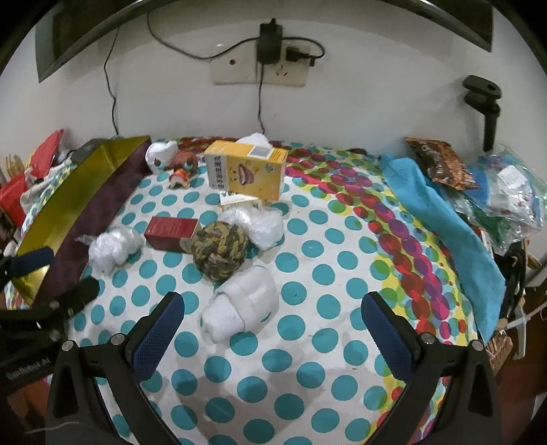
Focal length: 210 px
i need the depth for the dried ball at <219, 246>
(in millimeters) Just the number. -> 173
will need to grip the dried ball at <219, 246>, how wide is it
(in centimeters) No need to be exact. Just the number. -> 5
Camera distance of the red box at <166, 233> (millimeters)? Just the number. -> 198
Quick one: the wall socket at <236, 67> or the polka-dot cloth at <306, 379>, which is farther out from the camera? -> wall socket
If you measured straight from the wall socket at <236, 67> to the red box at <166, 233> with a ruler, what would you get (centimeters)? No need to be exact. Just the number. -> 30
